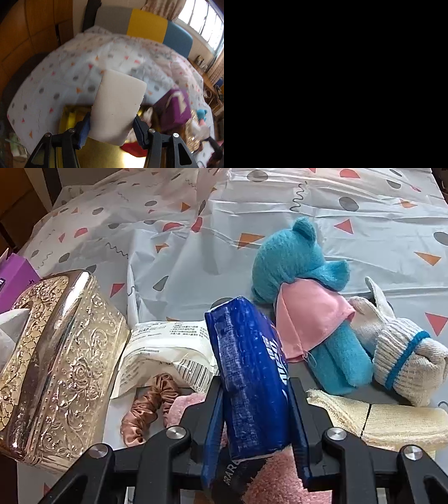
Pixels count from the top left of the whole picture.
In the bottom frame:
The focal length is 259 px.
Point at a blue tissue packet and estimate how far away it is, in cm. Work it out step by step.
Pixel: (246, 379)
Edge pixels: (223, 383), (287, 371)
Span in pixels = √((287 − 223)² + (383 − 371)²) = 65 px
Real span ≈ 2.8 cm
Distance = focal length × real span ÷ span in pixels = 259 × 2.8 ÷ 65 = 11.2 cm
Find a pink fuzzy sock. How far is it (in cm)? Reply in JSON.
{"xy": [282, 496], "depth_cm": 11.5}
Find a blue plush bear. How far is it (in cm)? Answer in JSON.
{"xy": [295, 282], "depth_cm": 20.8}
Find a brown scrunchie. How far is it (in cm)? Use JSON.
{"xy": [147, 407], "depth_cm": 19.0}
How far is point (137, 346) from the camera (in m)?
0.20
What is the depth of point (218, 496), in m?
0.15
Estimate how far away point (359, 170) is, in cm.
37.3
